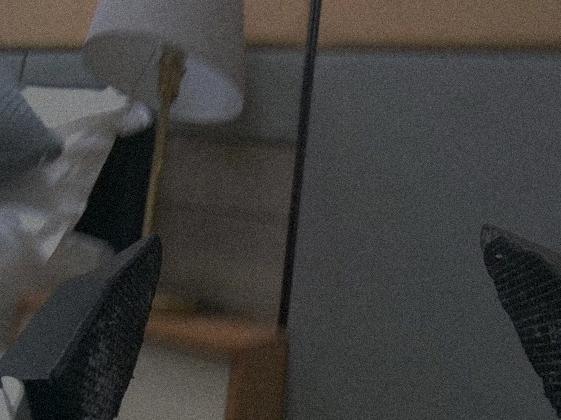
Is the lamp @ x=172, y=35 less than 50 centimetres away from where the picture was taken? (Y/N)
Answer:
N
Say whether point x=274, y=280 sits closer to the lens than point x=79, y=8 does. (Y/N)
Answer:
Y
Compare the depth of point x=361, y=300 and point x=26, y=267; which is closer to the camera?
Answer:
Point x=26, y=267, it seems.
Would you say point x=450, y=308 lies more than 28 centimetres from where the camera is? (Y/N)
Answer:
Y
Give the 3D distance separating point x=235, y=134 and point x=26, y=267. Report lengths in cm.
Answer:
They're about 42.9 centimetres apart.
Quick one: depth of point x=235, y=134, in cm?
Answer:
Looks like 84.6 centimetres.
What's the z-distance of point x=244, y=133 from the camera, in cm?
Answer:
Its depth is about 84.0 centimetres.
